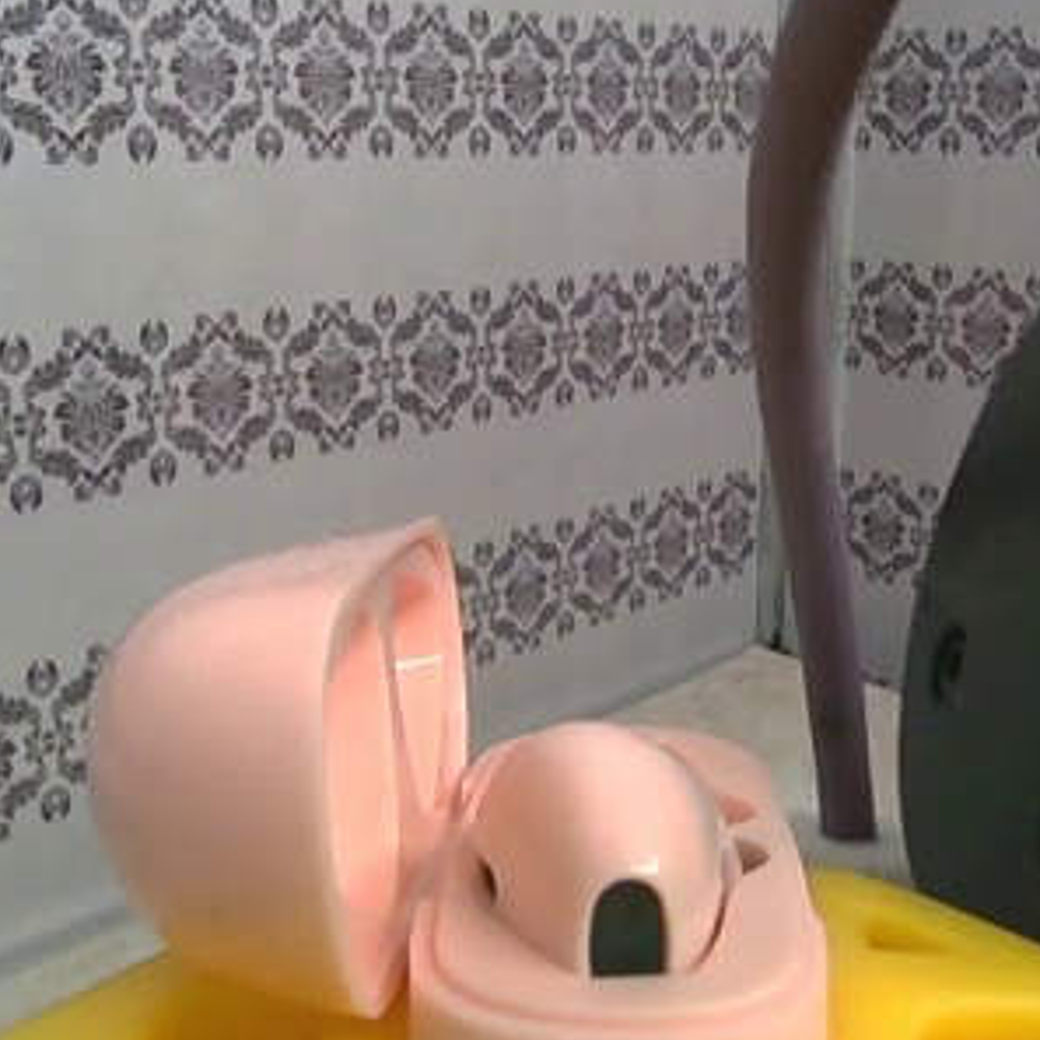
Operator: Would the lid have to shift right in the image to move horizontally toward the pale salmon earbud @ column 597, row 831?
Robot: yes
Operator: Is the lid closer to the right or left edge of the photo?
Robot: left
